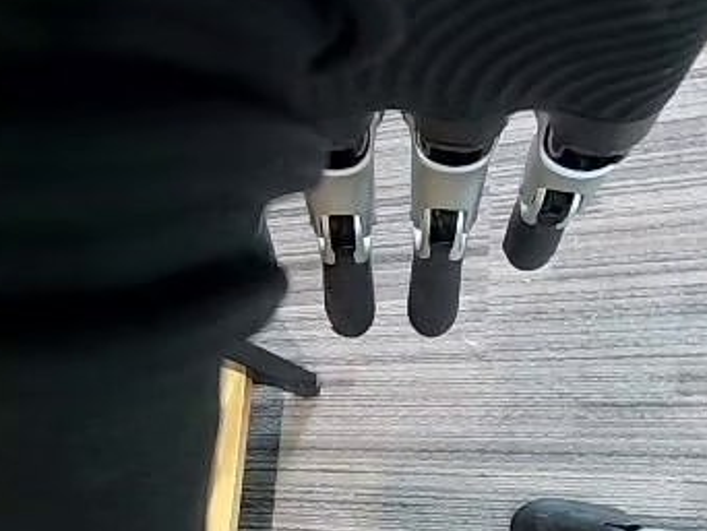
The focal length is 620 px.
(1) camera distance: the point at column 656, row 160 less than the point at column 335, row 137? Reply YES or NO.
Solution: NO
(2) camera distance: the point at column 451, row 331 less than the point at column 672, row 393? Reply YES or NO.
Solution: NO
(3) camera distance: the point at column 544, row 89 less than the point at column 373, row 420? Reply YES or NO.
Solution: YES
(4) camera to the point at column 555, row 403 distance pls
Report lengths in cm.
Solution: 53.0 cm
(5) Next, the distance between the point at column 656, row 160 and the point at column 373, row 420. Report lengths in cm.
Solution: 35.8 cm
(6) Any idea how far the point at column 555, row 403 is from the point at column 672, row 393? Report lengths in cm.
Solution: 9.7 cm
